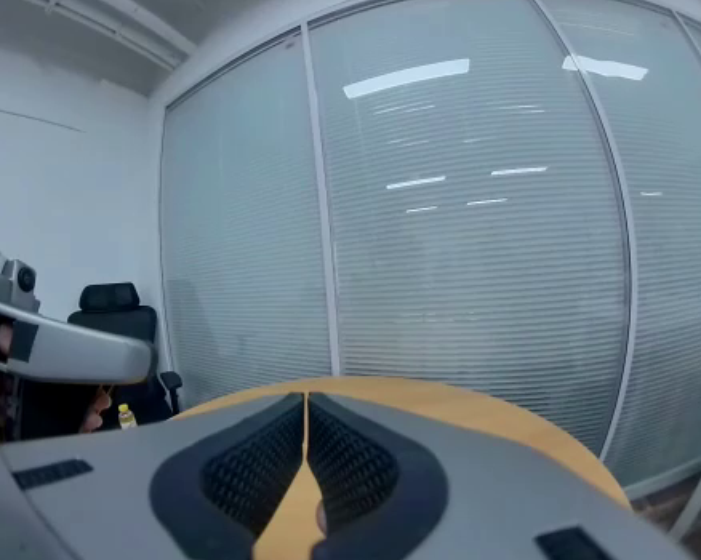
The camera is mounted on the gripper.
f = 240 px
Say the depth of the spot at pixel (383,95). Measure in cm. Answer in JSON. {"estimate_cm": 80.6}
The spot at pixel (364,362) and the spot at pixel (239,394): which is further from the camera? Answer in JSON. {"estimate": "spot at pixel (364,362)"}
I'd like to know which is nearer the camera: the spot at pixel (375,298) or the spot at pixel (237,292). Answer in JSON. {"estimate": "spot at pixel (375,298)"}
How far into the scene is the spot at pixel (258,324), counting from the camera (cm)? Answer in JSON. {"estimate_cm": 100.2}
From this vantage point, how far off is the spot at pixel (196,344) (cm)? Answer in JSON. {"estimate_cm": 113.2}
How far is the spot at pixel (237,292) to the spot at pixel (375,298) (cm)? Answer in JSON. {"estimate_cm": 62.2}
